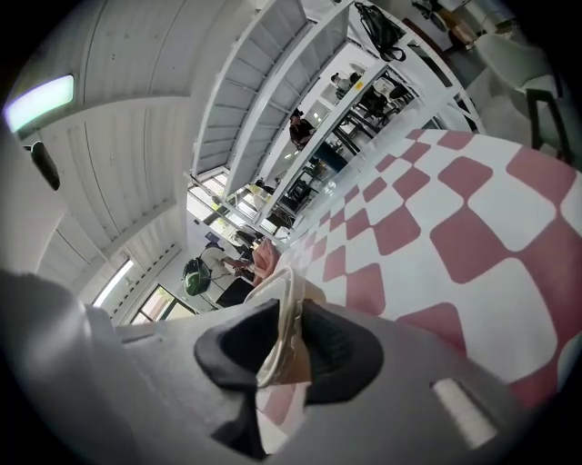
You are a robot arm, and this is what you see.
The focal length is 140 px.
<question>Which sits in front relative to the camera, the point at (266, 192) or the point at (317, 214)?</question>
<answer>the point at (317, 214)</answer>
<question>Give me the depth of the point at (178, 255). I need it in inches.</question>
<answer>132.2 inches</answer>
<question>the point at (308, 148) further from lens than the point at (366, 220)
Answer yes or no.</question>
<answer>yes</answer>
